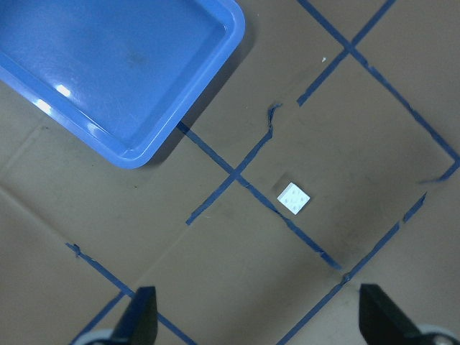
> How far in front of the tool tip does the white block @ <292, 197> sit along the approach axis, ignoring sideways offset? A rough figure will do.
31 centimeters from the fingertips.
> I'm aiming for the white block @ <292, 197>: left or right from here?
The white block @ <292, 197>? right.
